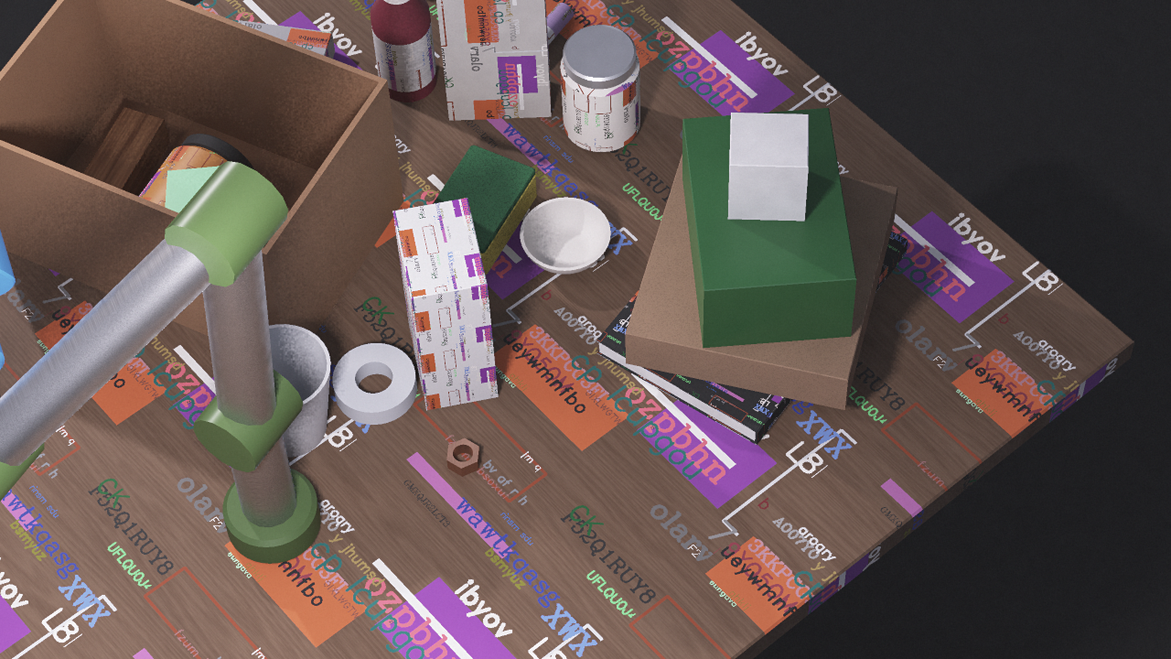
- i need the depth for the nut at x=459, y=449
I need it in m.
- 2.26 meters
- Which object, the surface at x=832, y=600 or the surface at x=714, y=501, has more distance to the camera?
- The surface at x=832, y=600
- Is the block at x=130, y=151 in excess of 2 meters from the lens? Write 1 for yes and 0 for no.
- 1
- What's the depth to the box at x=446, y=303 in m?
- 2.17 meters
- Camera distance of the surface at x=1137, y=607 in m?
- 2.86 meters
- From this vantage point, how far off is the surface at x=683, y=124 in m?
- 2.27 meters
- Need depth of the surface at x=1056, y=310 from the camera. I need it in m.
- 2.33 meters
- i need the depth for the surface at x=837, y=267
I need it in m.
- 2.18 meters
